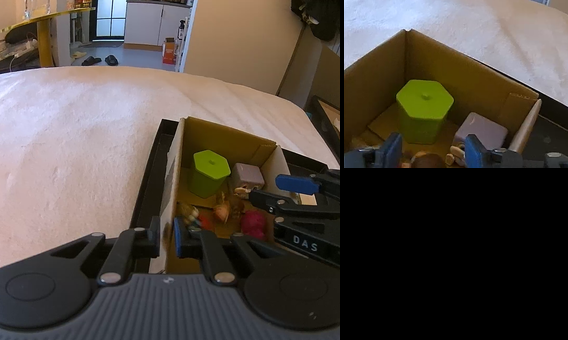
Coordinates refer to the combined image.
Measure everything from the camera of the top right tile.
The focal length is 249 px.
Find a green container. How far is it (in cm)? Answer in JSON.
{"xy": [424, 111], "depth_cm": 23.9}
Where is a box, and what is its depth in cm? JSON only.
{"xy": [366, 86], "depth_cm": 24.3}
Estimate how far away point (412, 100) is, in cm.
24.6
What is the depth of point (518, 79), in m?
0.386
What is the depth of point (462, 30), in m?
0.480
